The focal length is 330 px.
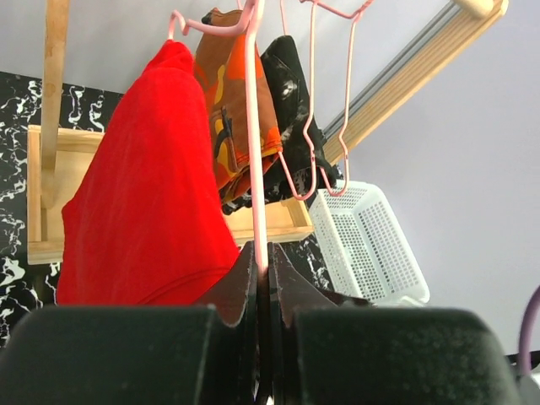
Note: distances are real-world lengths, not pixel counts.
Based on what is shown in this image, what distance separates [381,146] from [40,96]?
0.881 meters

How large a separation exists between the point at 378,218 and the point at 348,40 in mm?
488

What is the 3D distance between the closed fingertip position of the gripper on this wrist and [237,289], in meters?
0.062

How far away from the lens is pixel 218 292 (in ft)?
0.282

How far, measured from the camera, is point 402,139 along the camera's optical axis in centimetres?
95.7

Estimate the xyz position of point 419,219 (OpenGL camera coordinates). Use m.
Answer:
(0.415, -0.040, -0.915)

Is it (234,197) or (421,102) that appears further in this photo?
(421,102)

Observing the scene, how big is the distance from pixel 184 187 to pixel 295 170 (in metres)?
0.276

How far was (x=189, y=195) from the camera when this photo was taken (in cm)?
21.2

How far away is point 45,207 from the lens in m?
0.543

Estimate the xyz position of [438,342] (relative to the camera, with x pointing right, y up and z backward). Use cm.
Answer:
(1.6, -1.3, -3.2)

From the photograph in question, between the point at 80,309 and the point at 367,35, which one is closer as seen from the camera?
the point at 80,309

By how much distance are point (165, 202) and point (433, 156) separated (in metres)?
0.856

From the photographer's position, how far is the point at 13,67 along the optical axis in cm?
63.6

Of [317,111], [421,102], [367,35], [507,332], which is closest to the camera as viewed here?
[507,332]

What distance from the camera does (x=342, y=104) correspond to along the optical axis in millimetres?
1084

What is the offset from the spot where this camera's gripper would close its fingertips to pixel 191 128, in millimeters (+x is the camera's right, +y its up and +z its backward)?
(-59, 78, -100)

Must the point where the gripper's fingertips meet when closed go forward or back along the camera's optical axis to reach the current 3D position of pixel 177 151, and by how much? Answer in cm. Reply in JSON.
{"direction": "forward", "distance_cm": 8.3}

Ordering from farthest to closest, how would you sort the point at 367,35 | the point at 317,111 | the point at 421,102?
the point at 317,111, the point at 421,102, the point at 367,35

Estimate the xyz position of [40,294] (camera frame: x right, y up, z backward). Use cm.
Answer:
(-34.9, -13.5, -49.2)

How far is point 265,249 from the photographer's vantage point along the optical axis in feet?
0.406

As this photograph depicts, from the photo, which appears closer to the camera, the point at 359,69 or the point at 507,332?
the point at 507,332

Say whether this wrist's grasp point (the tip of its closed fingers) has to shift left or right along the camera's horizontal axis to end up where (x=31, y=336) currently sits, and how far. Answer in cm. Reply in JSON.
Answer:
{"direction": "left", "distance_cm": 2.2}

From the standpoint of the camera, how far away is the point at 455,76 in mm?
844

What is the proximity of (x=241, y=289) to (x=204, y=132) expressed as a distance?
19.5cm

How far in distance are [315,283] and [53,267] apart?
1.767 feet

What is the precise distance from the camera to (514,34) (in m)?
0.745
